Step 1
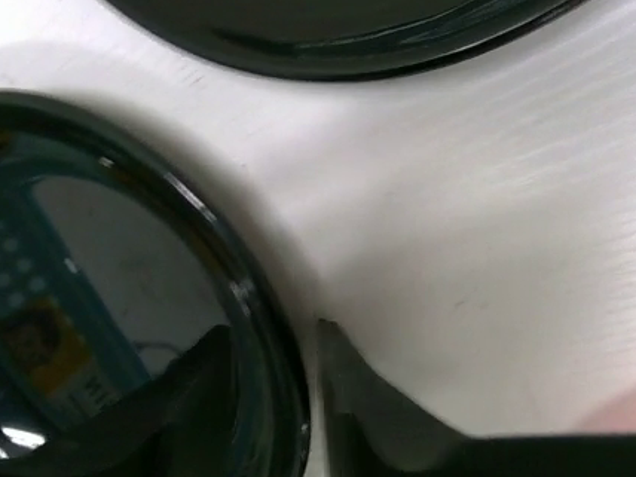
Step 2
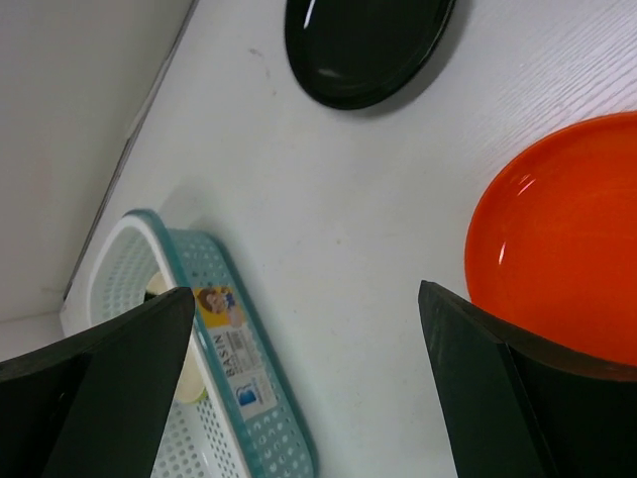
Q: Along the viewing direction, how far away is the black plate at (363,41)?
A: 28.8 centimetres.
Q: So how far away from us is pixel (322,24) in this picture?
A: 31.2 centimetres.
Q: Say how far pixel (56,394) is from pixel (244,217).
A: 34.3 centimetres.
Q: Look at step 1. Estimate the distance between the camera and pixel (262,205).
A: 14.3 centimetres.
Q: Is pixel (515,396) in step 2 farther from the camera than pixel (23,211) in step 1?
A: No.
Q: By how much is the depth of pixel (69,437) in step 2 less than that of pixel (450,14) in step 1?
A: 2.4 centimetres.
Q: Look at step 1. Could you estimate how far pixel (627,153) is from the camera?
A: 11.0 centimetres.
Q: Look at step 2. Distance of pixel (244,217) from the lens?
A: 41.0 centimetres.
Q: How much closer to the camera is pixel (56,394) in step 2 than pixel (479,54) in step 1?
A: 3.0 centimetres.
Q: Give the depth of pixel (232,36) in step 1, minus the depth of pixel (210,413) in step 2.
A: -35.9 centimetres.
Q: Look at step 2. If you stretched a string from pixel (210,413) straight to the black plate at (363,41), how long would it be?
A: 43.0 centimetres.
